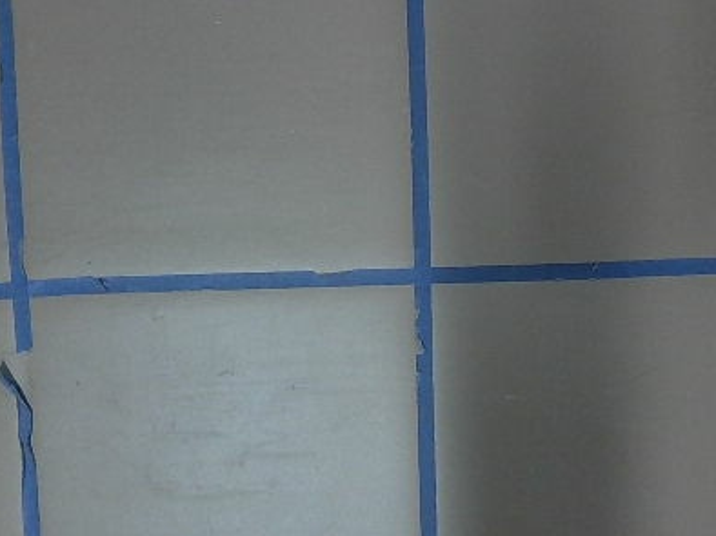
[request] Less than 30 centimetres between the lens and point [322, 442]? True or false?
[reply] False.
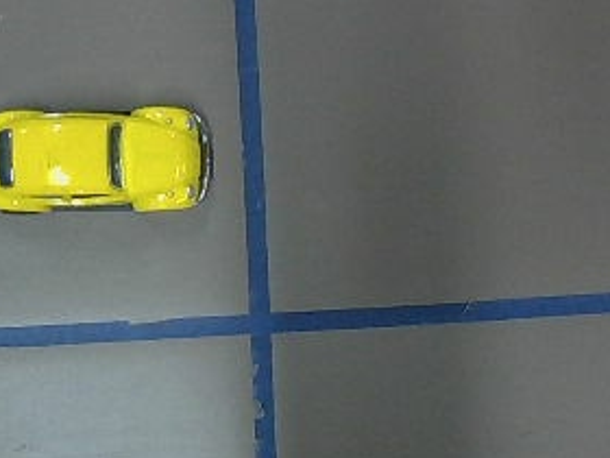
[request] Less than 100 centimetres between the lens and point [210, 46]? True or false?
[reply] True.
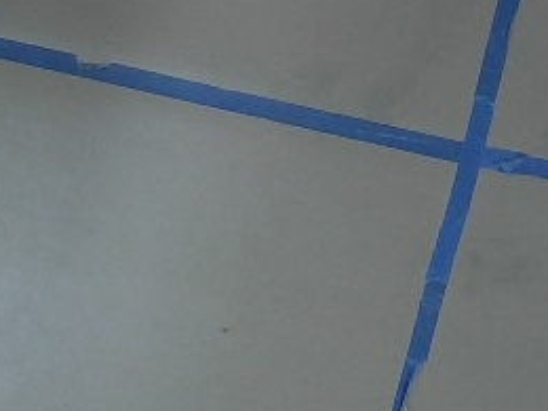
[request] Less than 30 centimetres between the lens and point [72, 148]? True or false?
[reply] False.
